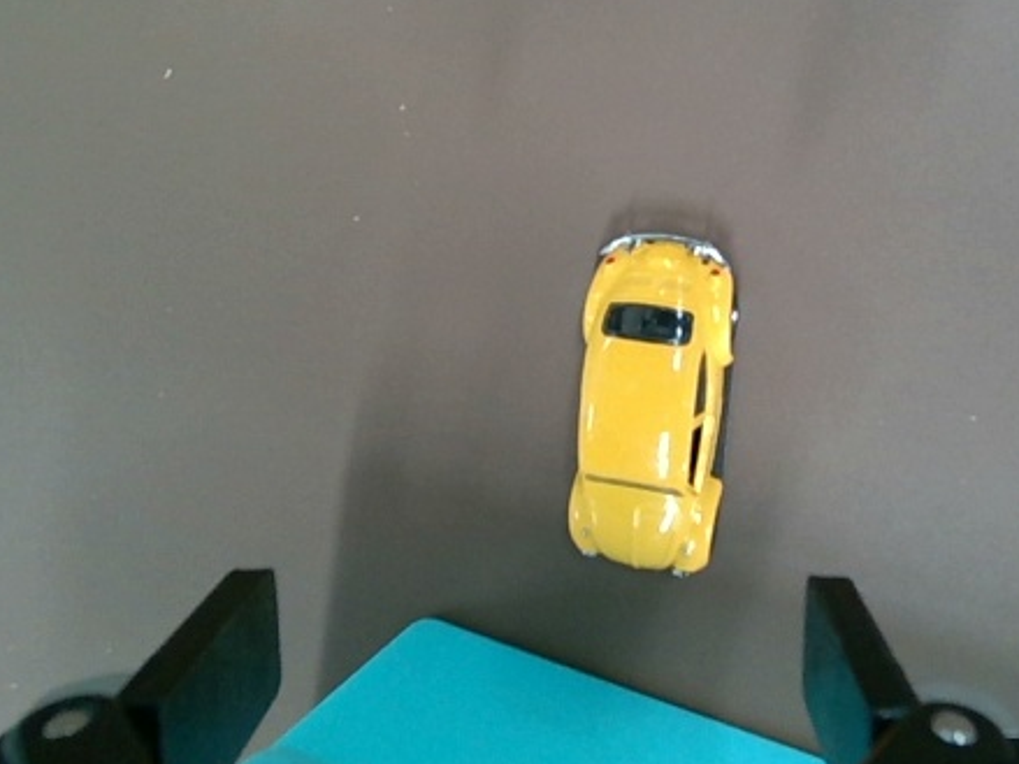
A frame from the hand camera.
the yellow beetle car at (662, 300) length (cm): 10
